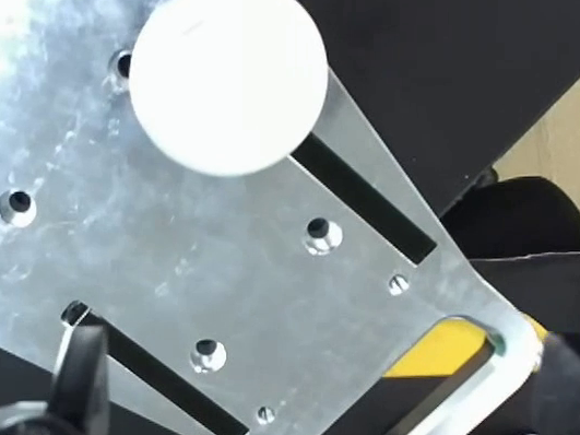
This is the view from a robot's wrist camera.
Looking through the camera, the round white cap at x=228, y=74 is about 21cm away.
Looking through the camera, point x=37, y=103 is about 29cm away.
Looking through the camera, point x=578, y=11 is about 33cm away.
